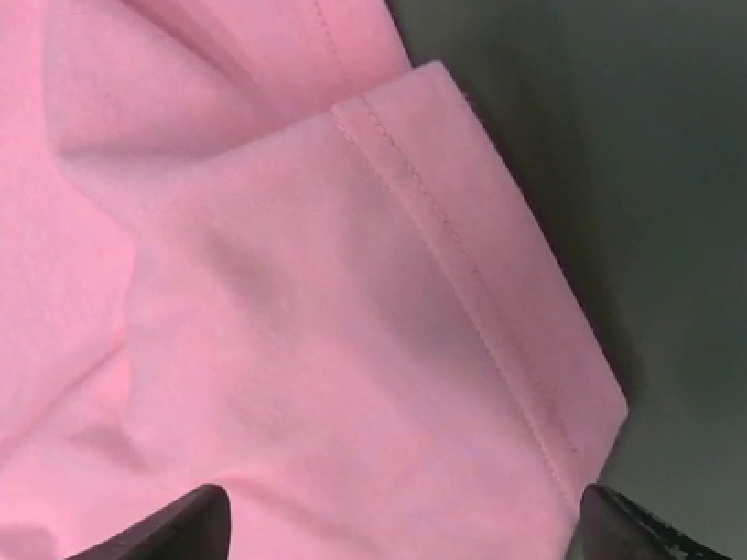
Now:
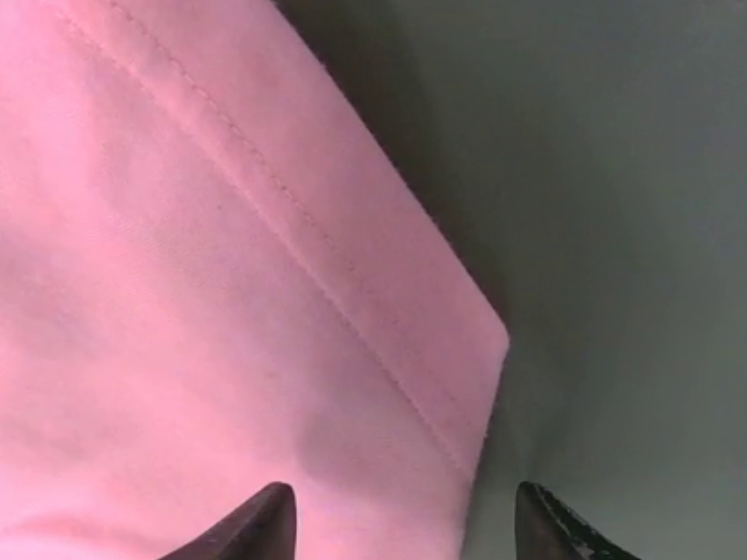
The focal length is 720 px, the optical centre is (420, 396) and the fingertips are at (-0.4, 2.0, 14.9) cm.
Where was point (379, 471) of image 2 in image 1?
[502, 496]
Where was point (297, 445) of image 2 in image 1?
[439, 461]
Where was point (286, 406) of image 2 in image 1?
[439, 430]
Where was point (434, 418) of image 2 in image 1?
[557, 462]
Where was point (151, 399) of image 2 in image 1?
[336, 405]
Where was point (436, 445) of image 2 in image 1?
[554, 484]
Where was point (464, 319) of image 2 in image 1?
[594, 389]
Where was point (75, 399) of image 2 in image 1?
[284, 395]
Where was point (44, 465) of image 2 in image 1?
[249, 440]
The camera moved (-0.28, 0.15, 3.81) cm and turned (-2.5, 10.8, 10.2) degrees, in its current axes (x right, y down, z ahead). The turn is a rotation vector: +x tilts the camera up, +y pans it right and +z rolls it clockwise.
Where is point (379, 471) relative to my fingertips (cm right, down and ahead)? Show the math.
Match in image 1: (502, 496)
Lens distortion: small, but there's too little parallax to triangulate reliably
Estimated depth ≈ 14.2 cm
Right of the camera = (x - centre x) × depth / focal length = (379 - 420) × 14.2 / 720 = -0.8 cm
Down from the camera = (y - centre y) × depth / focal length = (471 - 396) × 14.2 / 720 = 1.5 cm
Offset = (right, down, depth) - fingertips = (-0.8, 1.5, 14.2) - (-0.4, 2.0, 14.9) = (-0.4, -0.5, -0.7) cm
Between the fingers? yes
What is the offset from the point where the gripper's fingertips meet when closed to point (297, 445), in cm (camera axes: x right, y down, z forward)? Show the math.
Match in image 1: (439, 461)
Lens distortion: small
With the camera's turn undone = (439, 461) rotated by (2.5, -10.8, -10.2) degrees = (312, 438)
Disparity in x = 312 - 297 = 15 px
Pixels from centre = 312 - 420 = -108 px
Depth = (focal length × move right - pixels from centre × move ahead) / disparity = (720 × (-0.28) - (-108) × 3.81) / 15 = (-201.6 - (-411.48)) / 15 = 209.88 / 15 = 14.0 cm
Right of the camera = (x - centre x) × depth / focal length = (297 - 420) × 14.0 / 720 = -2.4 cm
Down from the camera = (y - centre y) × depth / focal length = (445 - 396) × 14.0 / 720 = 1.0 cm
Offset = (right, down, depth) - fingertips = (-2.4, 1.0, 14.0) - (-0.4, 2.0, 14.9) = (-2.0, -1.0, -0.9) cm
Between the fingers? maybe
